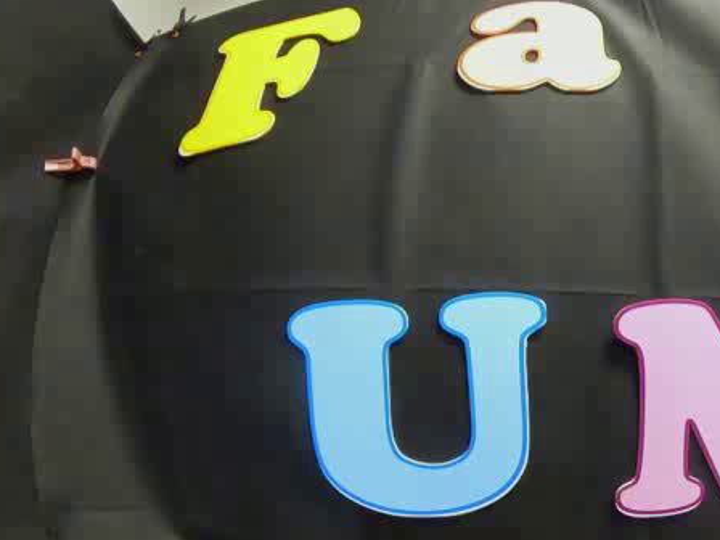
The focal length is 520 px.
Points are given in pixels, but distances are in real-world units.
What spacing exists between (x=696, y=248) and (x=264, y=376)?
59.1 centimetres

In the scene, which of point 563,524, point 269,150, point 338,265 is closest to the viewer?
point 563,524

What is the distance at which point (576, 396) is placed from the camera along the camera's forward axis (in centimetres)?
54.5

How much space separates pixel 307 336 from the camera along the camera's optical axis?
66.7cm

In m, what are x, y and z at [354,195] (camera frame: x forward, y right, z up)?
(0.702, -0.013, 0.114)

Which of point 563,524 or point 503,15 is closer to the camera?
point 563,524

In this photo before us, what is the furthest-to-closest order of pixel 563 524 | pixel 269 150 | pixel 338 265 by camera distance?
pixel 269 150 > pixel 338 265 > pixel 563 524

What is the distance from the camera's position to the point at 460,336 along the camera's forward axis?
1.989ft

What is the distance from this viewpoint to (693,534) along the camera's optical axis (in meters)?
0.456

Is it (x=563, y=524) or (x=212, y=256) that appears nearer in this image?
(x=563, y=524)

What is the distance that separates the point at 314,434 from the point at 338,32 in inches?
27.88

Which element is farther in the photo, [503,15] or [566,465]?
[503,15]

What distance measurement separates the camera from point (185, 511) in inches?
27.57

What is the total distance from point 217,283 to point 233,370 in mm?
141

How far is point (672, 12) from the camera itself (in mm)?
650

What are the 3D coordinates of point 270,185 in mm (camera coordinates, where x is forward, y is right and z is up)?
(753, -138, 141)

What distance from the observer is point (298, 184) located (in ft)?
2.418

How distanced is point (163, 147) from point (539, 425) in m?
0.800

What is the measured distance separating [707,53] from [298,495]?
3.105 feet

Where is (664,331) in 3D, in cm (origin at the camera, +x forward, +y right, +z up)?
(52.1, 35.3, -7.5)

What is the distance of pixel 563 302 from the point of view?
0.576 meters

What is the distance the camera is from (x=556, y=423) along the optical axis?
1.792 feet

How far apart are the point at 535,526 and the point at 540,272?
36.4 centimetres
